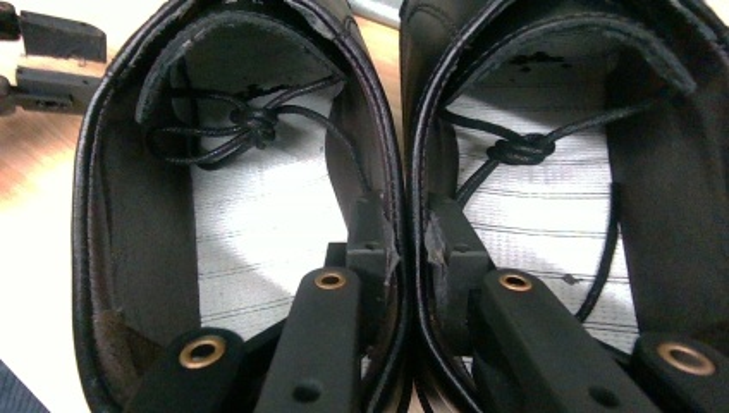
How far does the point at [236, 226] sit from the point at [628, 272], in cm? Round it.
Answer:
21 centimeters.
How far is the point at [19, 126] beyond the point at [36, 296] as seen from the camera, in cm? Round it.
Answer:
4 centimeters.
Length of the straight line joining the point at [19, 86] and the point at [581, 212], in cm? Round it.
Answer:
30 centimeters.
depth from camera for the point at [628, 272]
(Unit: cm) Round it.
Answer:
19 centimeters.
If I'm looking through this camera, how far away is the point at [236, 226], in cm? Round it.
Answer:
21 centimeters.
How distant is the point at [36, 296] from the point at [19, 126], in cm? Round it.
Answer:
12 centimeters.
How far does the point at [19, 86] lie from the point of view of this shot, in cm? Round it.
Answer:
19 centimeters.
